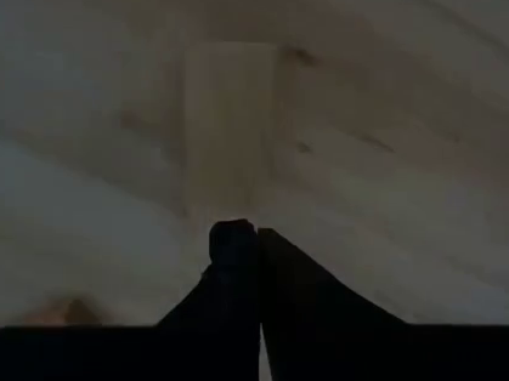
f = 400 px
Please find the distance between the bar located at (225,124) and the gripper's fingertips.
Approximately 42 millimetres
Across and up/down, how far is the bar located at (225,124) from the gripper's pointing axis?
9 millimetres to the left, then 26 millimetres up
